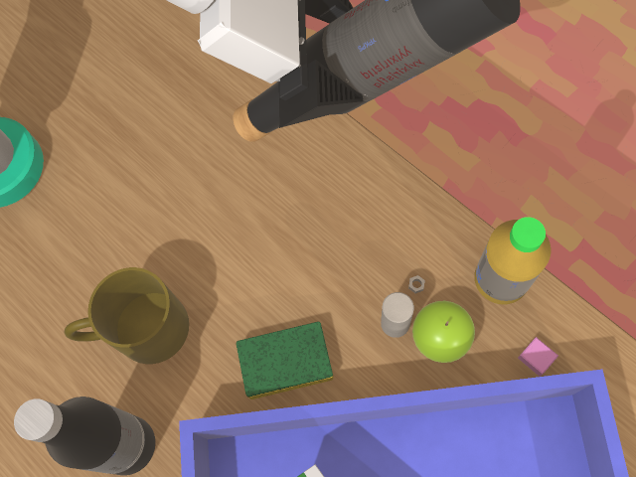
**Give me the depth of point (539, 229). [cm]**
around 67.7 centimetres

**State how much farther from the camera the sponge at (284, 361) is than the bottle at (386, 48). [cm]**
around 29.5 centimetres

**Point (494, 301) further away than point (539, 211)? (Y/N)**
N

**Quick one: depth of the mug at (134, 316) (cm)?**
around 81.4 centimetres

